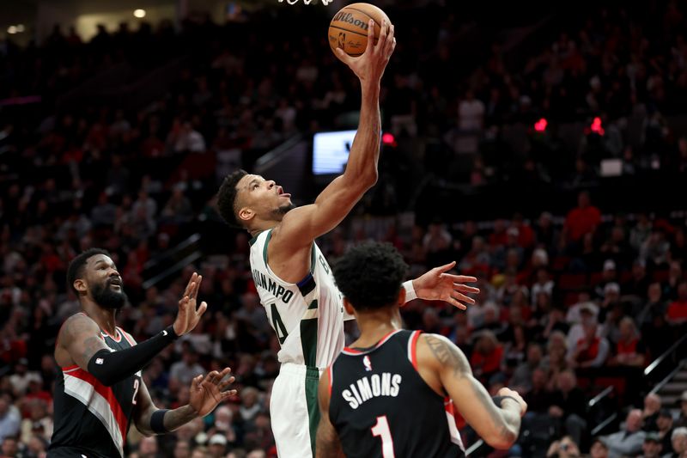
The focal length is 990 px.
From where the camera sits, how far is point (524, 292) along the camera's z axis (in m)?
13.8

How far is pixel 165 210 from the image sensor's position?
66.9 ft

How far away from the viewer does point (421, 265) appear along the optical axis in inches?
625

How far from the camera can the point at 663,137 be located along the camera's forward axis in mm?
16031

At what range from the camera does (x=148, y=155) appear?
2269cm

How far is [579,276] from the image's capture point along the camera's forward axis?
47.2ft

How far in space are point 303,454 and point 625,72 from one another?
1452 cm

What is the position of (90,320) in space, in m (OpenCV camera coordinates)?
(-1.46, 0.53, 5.70)

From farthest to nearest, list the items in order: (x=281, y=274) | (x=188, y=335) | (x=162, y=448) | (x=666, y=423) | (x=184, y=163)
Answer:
(x=184, y=163)
(x=188, y=335)
(x=162, y=448)
(x=666, y=423)
(x=281, y=274)

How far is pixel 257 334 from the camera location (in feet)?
51.9

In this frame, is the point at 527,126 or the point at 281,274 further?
the point at 527,126

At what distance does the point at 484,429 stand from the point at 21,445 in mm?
11294

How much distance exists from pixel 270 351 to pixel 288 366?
992cm

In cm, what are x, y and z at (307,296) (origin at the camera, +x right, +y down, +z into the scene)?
(-19, 35, 522)

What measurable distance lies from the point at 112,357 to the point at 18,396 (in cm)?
1160

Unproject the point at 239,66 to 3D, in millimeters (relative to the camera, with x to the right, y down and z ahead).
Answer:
(-2681, -4171, 25406)

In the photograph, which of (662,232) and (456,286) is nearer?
(456,286)

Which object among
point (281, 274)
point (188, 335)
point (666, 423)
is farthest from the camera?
point (188, 335)

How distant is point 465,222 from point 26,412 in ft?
25.6

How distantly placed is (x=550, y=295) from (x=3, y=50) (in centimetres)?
2228

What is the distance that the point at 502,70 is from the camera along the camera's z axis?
20344 mm

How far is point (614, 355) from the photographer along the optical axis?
12.7 m

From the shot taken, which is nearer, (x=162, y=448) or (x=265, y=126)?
(x=162, y=448)
